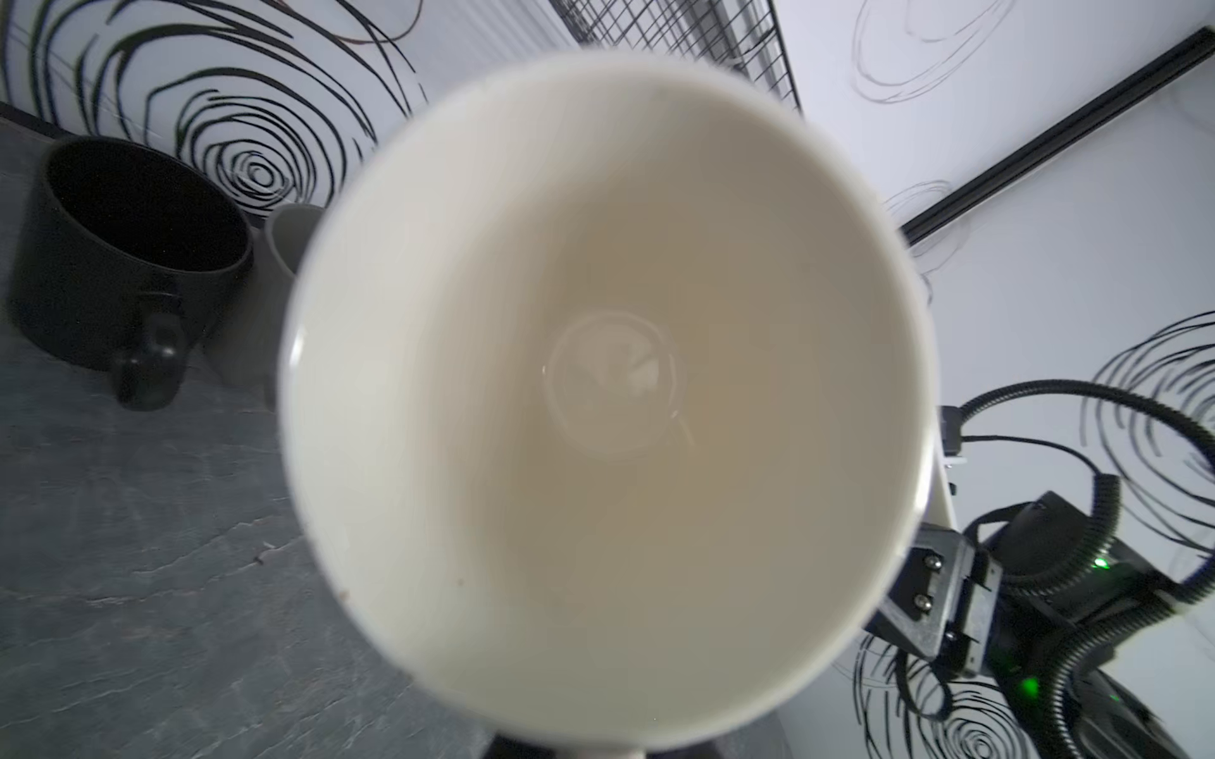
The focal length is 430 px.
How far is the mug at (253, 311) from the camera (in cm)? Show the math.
True size: about 12.5 cm
Edge pixels: (235, 386), (280, 205)
Size in pixels = sqrt((280 - 235)^2 + (386 - 205)^2) = 187 px
Distance = focal length * true size / size in pixels = 430 * 12.5 / 187 = 28.7 cm
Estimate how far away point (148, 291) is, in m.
0.218
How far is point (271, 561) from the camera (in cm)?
27.1
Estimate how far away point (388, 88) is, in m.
0.373
